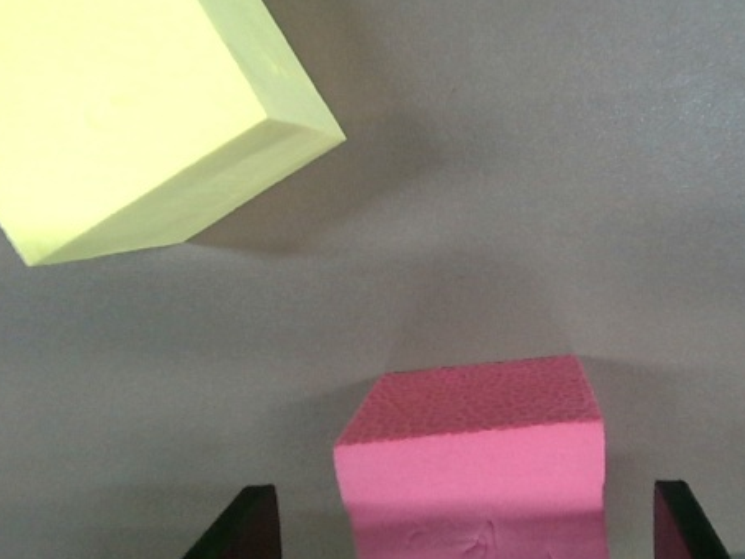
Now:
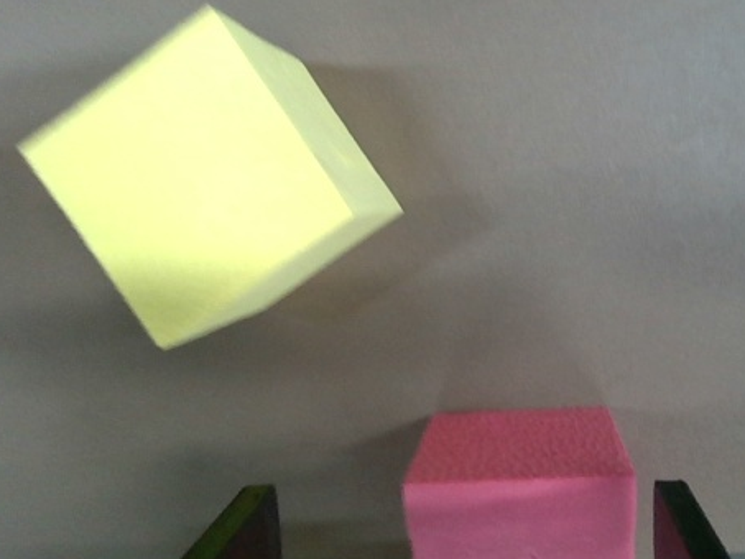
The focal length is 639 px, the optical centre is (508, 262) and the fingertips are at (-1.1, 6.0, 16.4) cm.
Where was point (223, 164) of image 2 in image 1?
[112, 47]
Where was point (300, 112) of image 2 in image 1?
out of view
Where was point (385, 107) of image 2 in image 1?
[330, 17]
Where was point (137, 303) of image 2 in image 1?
[0, 211]
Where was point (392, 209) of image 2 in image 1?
[329, 130]
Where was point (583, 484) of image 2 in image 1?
[543, 435]
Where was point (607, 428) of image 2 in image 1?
[574, 375]
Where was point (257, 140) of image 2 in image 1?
[155, 19]
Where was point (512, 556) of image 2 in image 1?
[466, 523]
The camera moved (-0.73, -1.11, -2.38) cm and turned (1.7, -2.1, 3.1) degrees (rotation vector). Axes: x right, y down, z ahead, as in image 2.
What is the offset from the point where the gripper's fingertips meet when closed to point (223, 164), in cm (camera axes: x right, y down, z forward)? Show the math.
Match in image 1: (112, 47)
Lens distortion: small
Corrected for the turn = (112, 47) rotated by (-1.7, 2.1, -3.1) degrees = (137, 93)
Shift in x = 137 − 223 = -86 px
Pixels from centre = 137 − 508 = -371 px
Depth = (focal length × move right − pixels from centre × move ahead) / shift = (639 × (-0.73) − (-371) × (-2.38)) / (-86) = (-466.47 − 882.98) / (-86) = -1349.45 / (-86) = 15.7 cm
Right of the camera = (x − centre x) × depth / focal length = (223 − 508) × 15.7 / 639 = -7.0 cm
Down from the camera = (y − centre y) × depth / focal length = (164 − 262) × 15.7 / 639 = -2.4 cm
From the fingertips = (right, down, depth) − fingertips = (-7.0, -2.4, 15.7) − (-1.1, 6.0, 16.4) = (-5.9, -8.4, -0.7) cm
Between the fingers? no
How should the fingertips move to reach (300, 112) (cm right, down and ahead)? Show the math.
Match in image 1: out of view, so can't triangulate
Estimated depth ≈ 16.6 cm
Right of the camera = (x − centre x) × depth / focal length = (300 − 508) × 16.6 / 639 = -5.4 cm
Down from the camera = (y − centre y) × depth / focal length = (112 − 262) × 16.6 / 639 = -3.9 cm
From the fingertips = (right, down, depth) − fingertips = (-5.4, -3.9, 16.6) − (-1.1, 6.0, 16.4) = (-4.3, -9.9, 0.2) cm
Between the fingers? no
